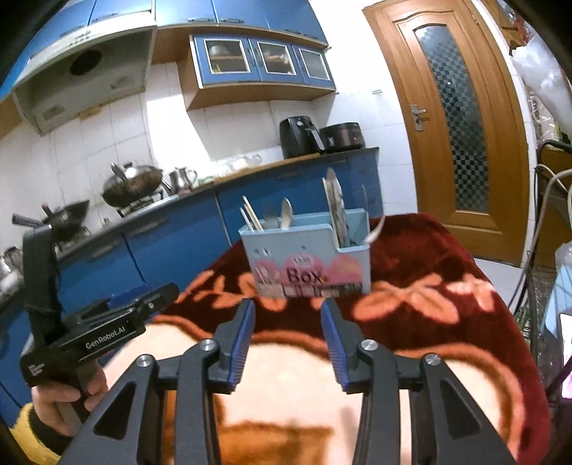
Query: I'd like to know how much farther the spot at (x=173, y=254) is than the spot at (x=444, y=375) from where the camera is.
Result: Roughly 0.671 m
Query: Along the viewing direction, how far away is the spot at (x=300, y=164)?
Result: Roughly 1.014 m
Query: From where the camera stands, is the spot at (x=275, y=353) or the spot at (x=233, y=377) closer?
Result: The spot at (x=233, y=377)
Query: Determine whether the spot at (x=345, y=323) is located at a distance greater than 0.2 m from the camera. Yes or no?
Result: No
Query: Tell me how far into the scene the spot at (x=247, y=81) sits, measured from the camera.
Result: Roughly 0.947 m
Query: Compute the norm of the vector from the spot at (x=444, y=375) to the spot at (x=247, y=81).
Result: Roughly 1.349 m
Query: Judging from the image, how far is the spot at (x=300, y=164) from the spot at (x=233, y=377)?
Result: Roughly 1.054 m
